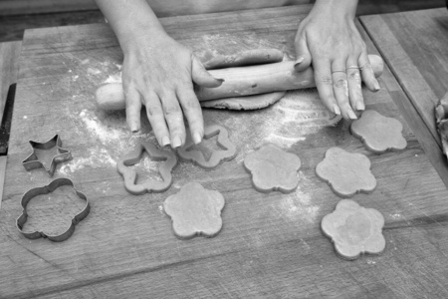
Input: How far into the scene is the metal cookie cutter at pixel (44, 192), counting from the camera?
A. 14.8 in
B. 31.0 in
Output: B
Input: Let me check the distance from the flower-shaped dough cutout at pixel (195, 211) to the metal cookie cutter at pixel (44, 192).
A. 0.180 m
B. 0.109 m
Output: A
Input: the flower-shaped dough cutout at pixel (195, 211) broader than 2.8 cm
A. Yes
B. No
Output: A
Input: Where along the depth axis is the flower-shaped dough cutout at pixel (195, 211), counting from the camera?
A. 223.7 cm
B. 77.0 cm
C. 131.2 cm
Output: B
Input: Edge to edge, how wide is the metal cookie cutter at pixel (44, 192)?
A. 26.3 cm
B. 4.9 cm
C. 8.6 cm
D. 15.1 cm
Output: C
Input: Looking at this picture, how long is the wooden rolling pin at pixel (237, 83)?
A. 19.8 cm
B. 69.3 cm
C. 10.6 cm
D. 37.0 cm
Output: D
